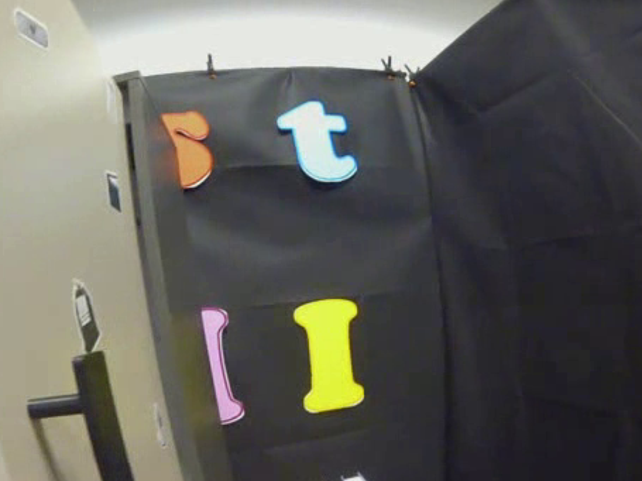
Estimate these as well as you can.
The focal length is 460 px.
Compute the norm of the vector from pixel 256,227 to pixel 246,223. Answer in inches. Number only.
1.0
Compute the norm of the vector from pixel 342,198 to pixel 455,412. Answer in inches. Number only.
27.5
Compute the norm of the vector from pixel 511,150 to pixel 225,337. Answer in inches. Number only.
31.6
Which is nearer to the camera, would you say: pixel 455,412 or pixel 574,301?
pixel 574,301
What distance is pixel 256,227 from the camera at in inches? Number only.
42.8
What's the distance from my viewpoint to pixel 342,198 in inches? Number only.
45.6
